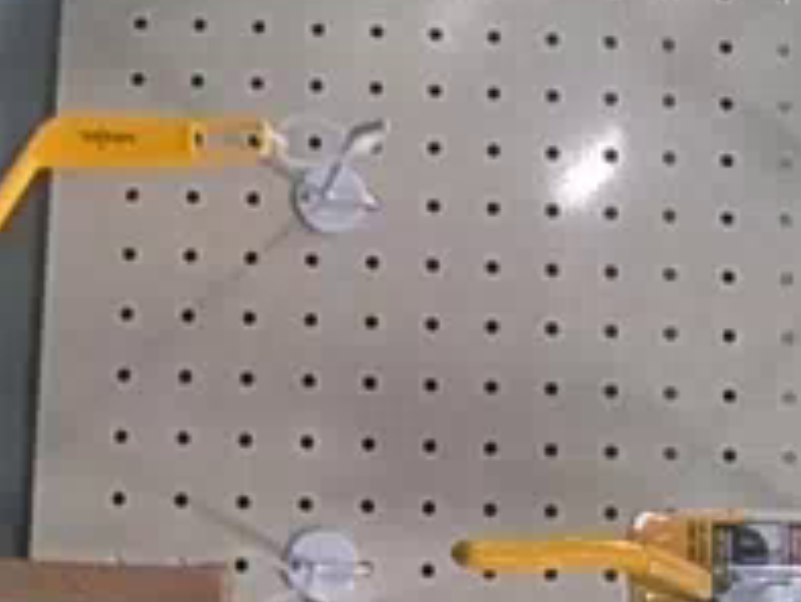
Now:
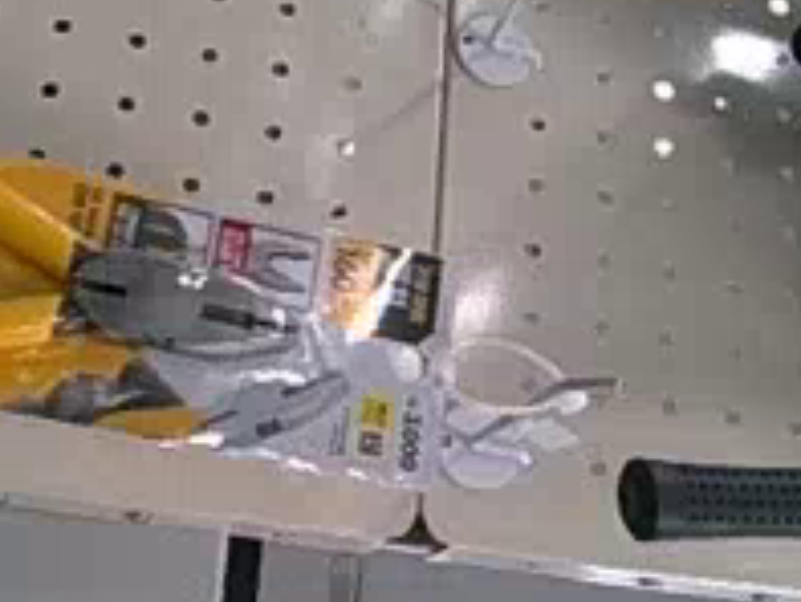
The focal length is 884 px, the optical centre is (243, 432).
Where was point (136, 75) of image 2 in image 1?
[614, 302]
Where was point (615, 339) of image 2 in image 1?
out of view
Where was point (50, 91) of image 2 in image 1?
[546, 324]
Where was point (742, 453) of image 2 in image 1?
out of view
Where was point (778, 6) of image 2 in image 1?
out of view
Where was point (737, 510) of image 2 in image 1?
out of view
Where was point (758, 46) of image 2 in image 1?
out of view
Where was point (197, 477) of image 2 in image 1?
out of view
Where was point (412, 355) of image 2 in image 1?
out of view
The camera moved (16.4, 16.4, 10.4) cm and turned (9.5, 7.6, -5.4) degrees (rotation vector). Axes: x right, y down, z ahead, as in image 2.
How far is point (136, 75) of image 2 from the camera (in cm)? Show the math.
Same point in image 1: (614, 302)
Lens distortion: small
With the camera's turn undone = (614, 302) rotated by (-9.5, -7.6, 5.4) degrees = (484, 480)
Disparity in y = 480 - 75 = 405 px
Pixels from centre = 480 - 432 = 48 px
Depth = (focal length * move down - pixels from centre * move ahead) / disparity = (884 * 16.4 - 48 * 10.4) / 405 = (14497.6 - 499.2) / 405 = 13998.4 / 405 = 34.6 cm
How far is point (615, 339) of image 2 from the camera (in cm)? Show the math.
Same point in image 1: out of view, so can't triangulate
Estimated depth ~ 34.9 cm
